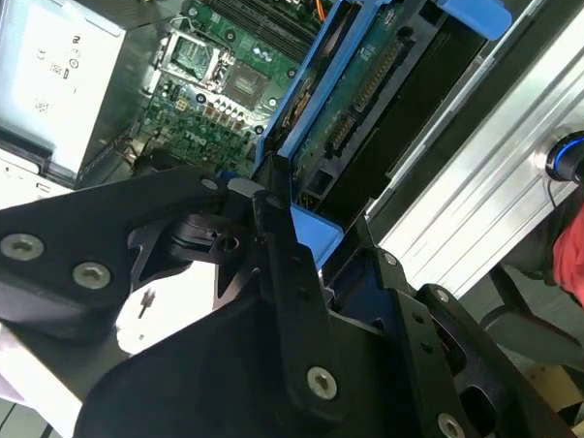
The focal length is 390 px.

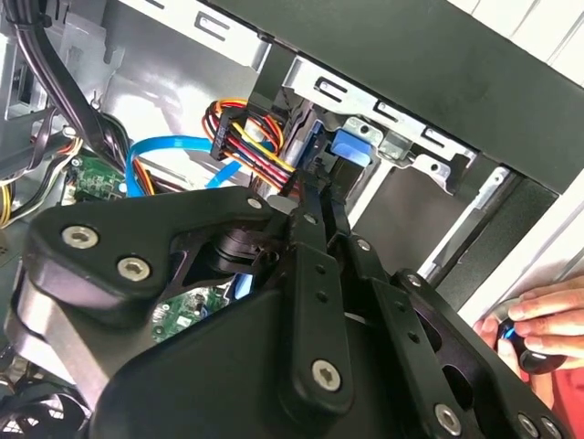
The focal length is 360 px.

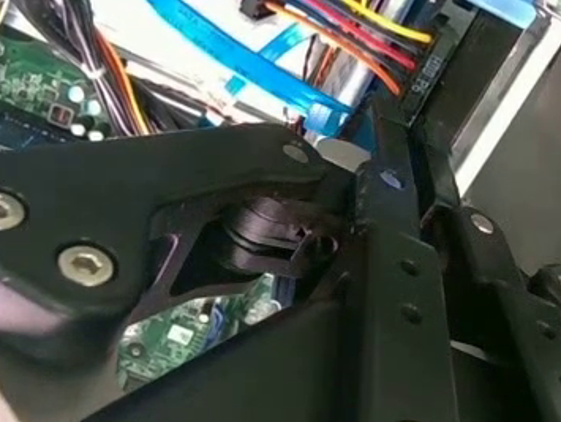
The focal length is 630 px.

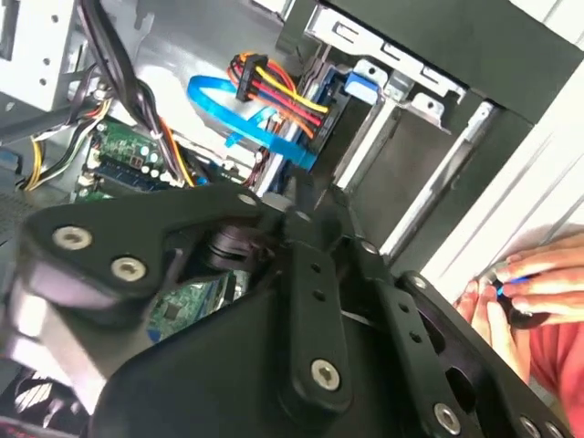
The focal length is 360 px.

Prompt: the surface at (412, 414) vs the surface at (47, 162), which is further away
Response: the surface at (47, 162)

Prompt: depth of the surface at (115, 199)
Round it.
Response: 3 in

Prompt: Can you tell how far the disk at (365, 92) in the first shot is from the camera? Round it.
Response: 5 in

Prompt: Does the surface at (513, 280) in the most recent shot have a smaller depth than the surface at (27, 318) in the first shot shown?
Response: no

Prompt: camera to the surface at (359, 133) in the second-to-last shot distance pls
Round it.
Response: 6 in

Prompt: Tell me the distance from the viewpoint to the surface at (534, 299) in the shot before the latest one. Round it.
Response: 4 in

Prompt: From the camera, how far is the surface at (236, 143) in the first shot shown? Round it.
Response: 18 in

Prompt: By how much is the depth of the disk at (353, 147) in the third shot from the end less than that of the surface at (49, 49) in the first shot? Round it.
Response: 5 in

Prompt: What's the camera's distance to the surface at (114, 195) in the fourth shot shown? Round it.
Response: 14 in

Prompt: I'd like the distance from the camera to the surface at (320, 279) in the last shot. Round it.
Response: 3 in

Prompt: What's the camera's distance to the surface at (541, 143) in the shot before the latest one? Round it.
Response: 10 in

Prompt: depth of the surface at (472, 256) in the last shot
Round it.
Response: 16 in

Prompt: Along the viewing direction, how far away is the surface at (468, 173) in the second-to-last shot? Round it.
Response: 7 in

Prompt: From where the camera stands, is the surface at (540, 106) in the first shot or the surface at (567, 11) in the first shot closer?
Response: the surface at (567, 11) in the first shot

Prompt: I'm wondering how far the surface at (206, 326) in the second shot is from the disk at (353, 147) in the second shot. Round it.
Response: 4 in

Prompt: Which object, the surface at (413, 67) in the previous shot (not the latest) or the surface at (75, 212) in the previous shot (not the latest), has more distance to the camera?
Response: the surface at (413, 67) in the previous shot (not the latest)

